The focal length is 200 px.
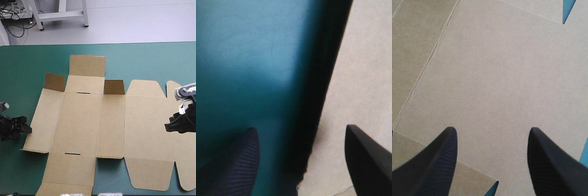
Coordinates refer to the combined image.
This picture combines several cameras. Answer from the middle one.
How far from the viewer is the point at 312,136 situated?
15.0 cm

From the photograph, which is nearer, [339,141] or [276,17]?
[276,17]

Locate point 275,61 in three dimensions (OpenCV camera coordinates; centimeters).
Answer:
(-1.1, -2.2, 12.1)

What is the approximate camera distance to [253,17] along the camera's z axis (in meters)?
0.107

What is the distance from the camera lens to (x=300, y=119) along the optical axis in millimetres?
143

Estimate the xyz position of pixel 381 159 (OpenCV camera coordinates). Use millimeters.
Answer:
(34, 24, 80)

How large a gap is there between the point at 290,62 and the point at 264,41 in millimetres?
22

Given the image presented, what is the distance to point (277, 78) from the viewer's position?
0.418 feet

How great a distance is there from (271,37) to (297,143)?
0.078 metres

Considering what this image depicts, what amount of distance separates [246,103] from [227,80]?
1.7 cm

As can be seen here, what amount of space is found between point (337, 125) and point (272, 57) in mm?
74

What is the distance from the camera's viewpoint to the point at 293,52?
0.124 metres

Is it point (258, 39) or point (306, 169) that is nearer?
point (258, 39)

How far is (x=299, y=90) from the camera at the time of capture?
13.5 cm

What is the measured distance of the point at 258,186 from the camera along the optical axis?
14.4 cm

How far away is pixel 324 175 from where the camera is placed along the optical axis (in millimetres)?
167

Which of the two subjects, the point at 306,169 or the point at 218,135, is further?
the point at 306,169
